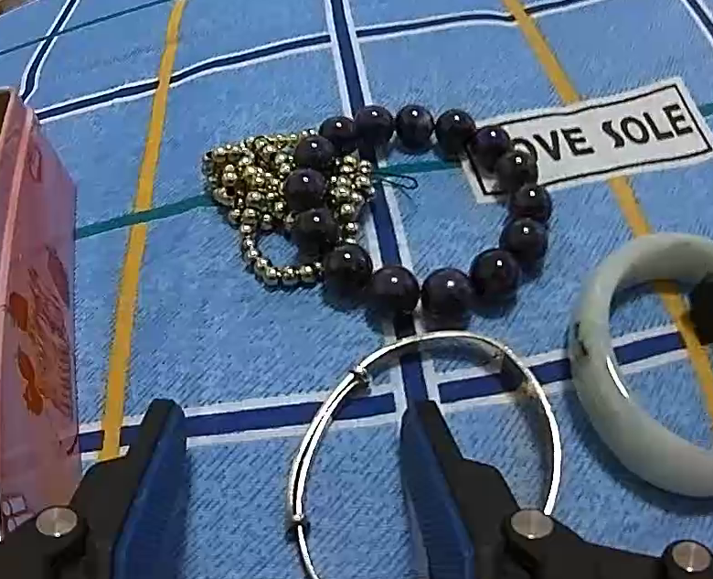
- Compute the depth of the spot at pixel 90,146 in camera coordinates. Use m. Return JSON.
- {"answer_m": 0.201}
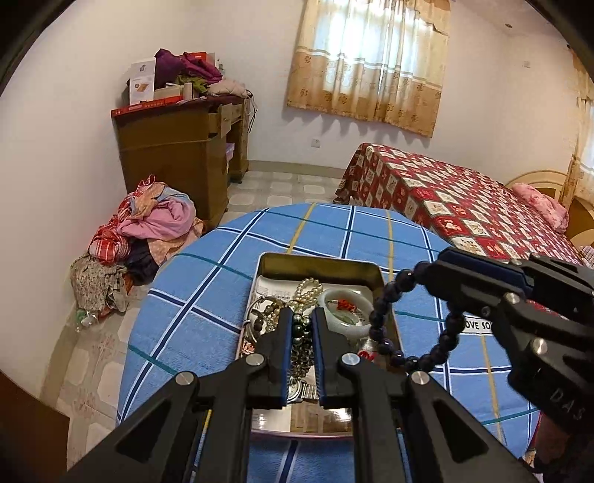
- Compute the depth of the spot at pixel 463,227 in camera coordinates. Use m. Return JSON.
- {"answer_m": 0.514}
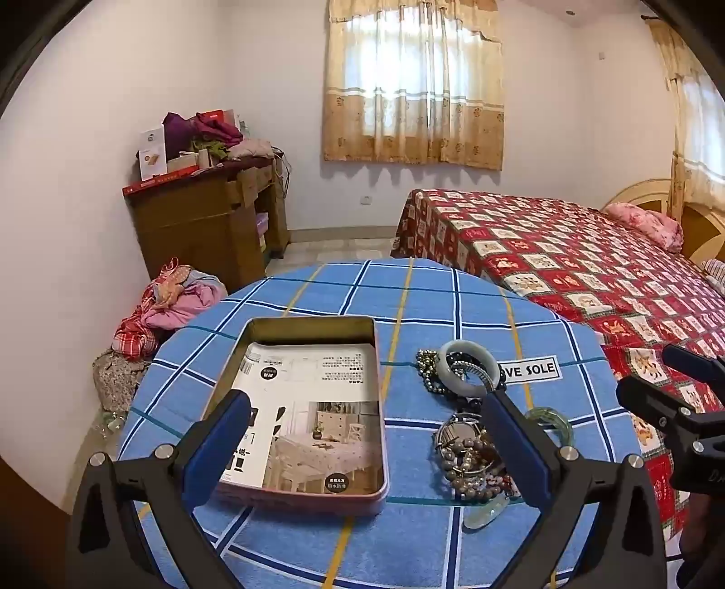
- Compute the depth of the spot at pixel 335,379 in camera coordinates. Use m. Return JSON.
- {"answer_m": 0.307}
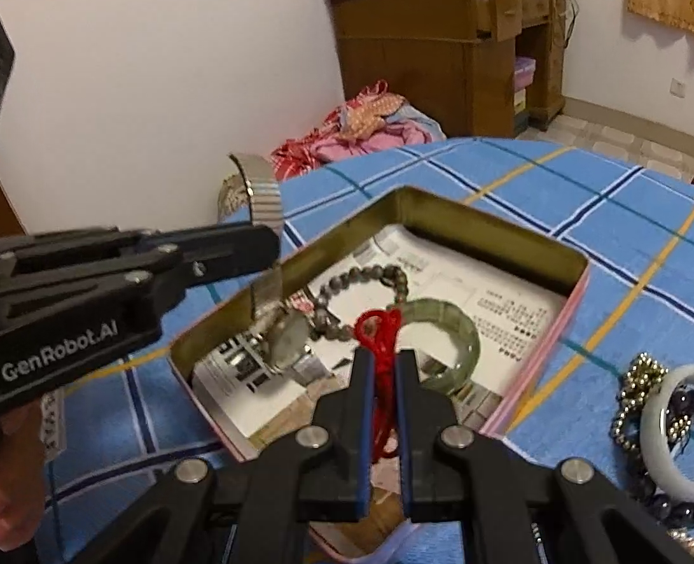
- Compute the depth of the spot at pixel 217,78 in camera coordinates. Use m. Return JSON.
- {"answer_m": 1.018}
